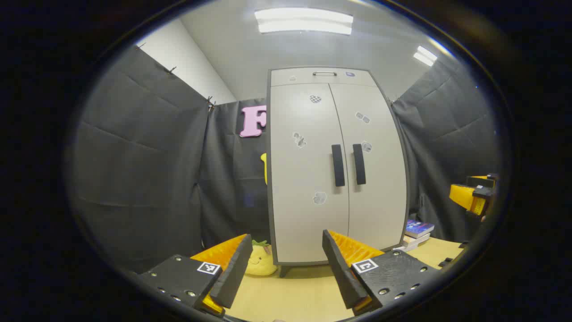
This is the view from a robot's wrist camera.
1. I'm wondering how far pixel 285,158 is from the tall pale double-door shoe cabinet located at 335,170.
approximately 0.177 m
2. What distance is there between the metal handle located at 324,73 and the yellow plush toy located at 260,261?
approximately 1.069 m
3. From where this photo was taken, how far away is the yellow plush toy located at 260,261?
approximately 0.513 m
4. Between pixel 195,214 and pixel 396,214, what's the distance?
approximately 1.199 m
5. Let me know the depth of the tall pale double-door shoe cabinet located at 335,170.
approximately 0.425 m
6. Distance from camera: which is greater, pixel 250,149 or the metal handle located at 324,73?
pixel 250,149
